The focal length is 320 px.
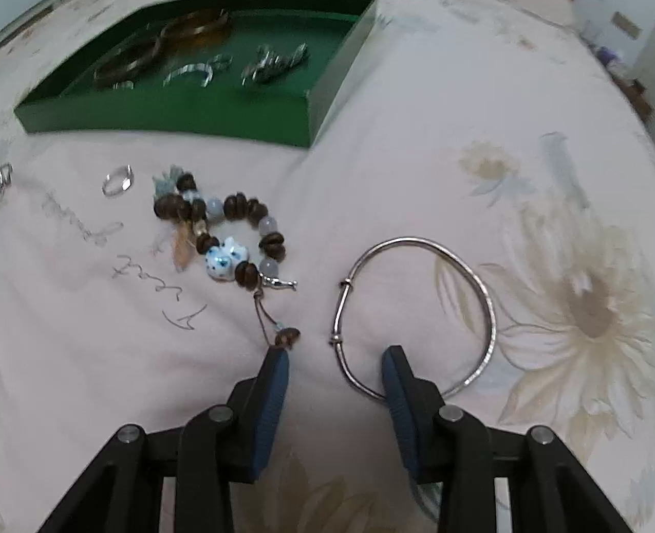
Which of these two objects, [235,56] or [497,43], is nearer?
[235,56]

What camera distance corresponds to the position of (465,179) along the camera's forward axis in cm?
14.5

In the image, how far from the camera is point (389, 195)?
13.7 cm

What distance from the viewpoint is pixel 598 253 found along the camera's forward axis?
130 mm

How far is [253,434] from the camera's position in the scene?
7.0cm

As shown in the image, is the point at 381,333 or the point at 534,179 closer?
the point at 381,333

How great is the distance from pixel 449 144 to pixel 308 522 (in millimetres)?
186

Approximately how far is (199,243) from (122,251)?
42 mm

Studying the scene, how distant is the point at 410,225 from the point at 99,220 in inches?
5.94

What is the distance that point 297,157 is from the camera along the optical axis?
0.479 feet

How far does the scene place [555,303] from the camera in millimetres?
116

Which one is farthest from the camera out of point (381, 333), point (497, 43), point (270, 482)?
point (497, 43)

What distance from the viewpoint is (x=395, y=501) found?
3.26 inches

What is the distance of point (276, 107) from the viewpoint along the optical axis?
0.13 meters

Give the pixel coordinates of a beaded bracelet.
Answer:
[222, 237]

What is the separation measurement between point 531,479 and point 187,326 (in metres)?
0.12

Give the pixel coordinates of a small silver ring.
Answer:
[117,179]

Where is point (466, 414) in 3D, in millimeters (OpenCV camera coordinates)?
(37, 40, 72)

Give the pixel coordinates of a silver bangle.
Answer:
(422, 314)

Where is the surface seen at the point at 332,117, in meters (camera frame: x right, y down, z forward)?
(0.002, -0.082, 0.160)
